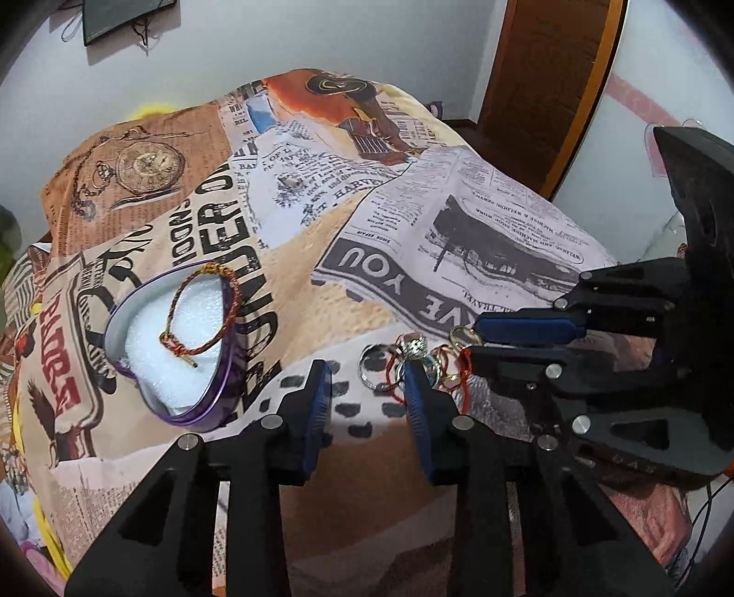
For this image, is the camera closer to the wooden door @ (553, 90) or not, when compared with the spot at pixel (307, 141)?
No
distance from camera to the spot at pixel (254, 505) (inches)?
About 1.8 in
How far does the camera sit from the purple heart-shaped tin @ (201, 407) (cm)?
About 11.9 cm
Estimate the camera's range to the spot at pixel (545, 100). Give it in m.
About 1.183 m
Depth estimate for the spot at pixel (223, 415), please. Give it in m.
About 0.138 m
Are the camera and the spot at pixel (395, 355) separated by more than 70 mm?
Yes
